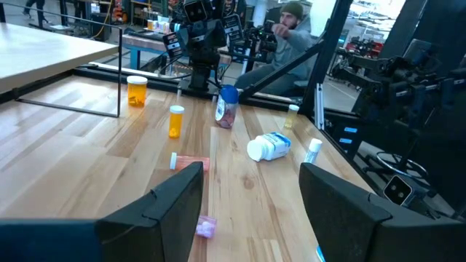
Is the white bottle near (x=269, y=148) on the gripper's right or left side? right
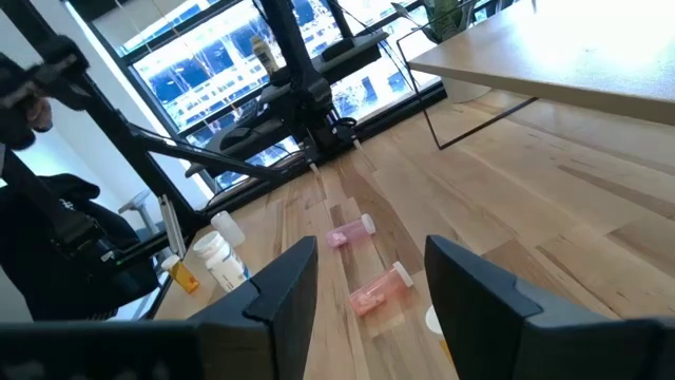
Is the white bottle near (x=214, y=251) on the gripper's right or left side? left
